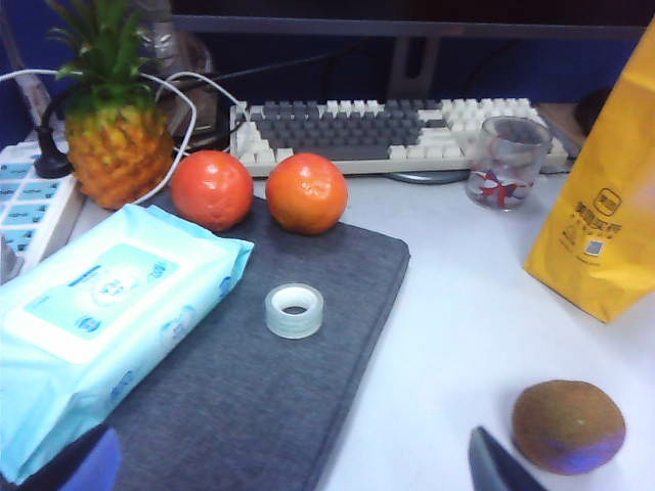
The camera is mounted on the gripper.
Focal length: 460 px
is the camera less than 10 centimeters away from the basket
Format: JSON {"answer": null}
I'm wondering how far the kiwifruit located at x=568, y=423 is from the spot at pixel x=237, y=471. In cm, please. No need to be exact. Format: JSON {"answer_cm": 20}
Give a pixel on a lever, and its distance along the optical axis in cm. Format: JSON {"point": null, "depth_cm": null}
